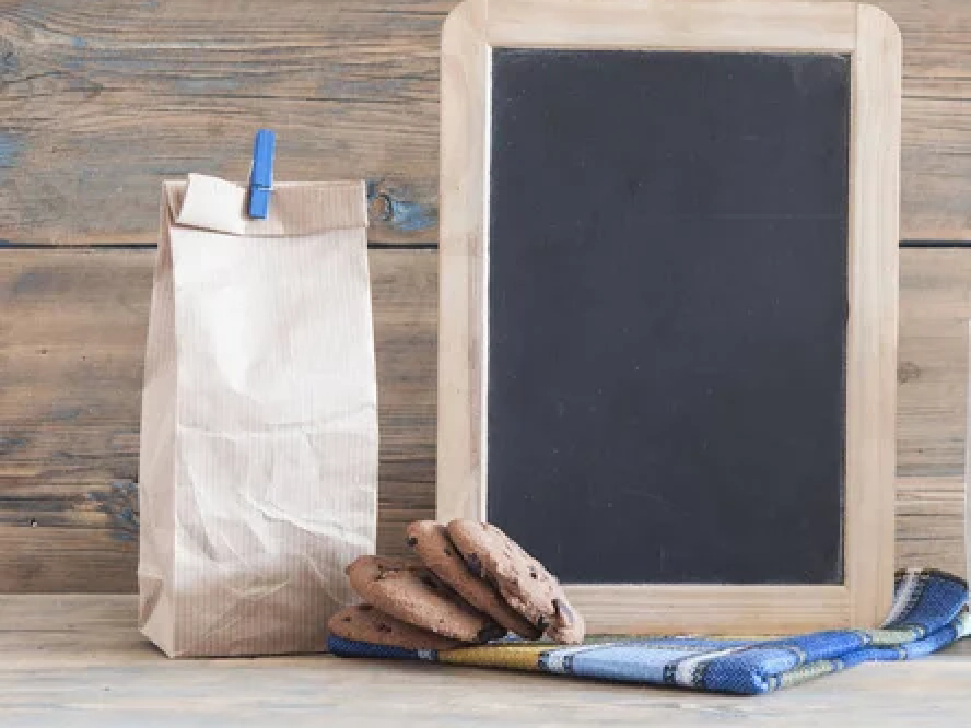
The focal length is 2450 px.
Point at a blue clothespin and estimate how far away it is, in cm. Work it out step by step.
Position in the image: (261, 173)
Edges: (256, 217), (265, 130)
Size in the image = sqrt((265 - 256)^2 + (217 - 130)^2) = 87 px
Real size ≈ 3.4 cm
Depth = focal length * real size / size in the image = 2450 * 3.4 / 87 = 95.7 cm
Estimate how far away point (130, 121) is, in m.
1.083
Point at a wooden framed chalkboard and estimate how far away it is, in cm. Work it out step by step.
Position in the image: (674, 304)
Edges: (639, 3), (714, 628)
Size in the image = sqrt((714 - 639)^2 + (628 - 3)^2) = 629 px
Real size ≈ 25.5 cm
Depth = focal length * real size / size in the image = 2450 * 25.5 / 629 = 99.3 cm
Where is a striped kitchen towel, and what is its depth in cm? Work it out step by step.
Position in the image: (727, 656)
Edges: (333, 652), (967, 630)
Size in the image = sqrt((967 - 333)^2 + (652 - 630)^2) = 634 px
Real size ≈ 23.6 cm
Depth = focal length * real size / size in the image = 2450 * 23.6 / 634 = 91.2 cm
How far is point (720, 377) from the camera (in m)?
0.990
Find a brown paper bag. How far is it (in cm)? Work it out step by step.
Position in the image: (256, 416)
Edges: (239, 652), (278, 184)
Size in the image = sqrt((278 - 239)^2 + (652 - 184)^2) = 470 px
Real size ≈ 18.1 cm
Depth = focal length * real size / size in the image = 2450 * 18.1 / 470 = 94.4 cm
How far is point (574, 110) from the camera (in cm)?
99.1
